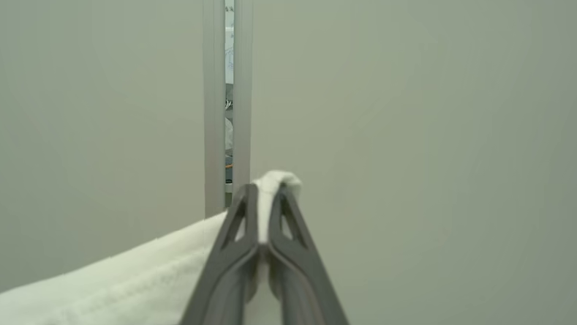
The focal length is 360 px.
### If I'm looking through this camera, how far away is the grey post @ (215, 50)? A rough figure will do. Say it as you would aloud.
Forty-four centimetres.

### Range to point (488, 209)? A rough figure will do. Say it as you would aloud.
Forty-eight centimetres.

### Give me the depth of point (417, 98). A rough figure will do. Say it as you would aloud.
Forty-five centimetres.

### Find the depth of point (434, 187). A rough figure will do. Say it as you would aloud.
Forty-seven centimetres.

### Length of the straight line joining point (23, 88) and the grey post @ (215, 50)? A rough figure will do. Say it as you would aloud.
Twenty-six centimetres.

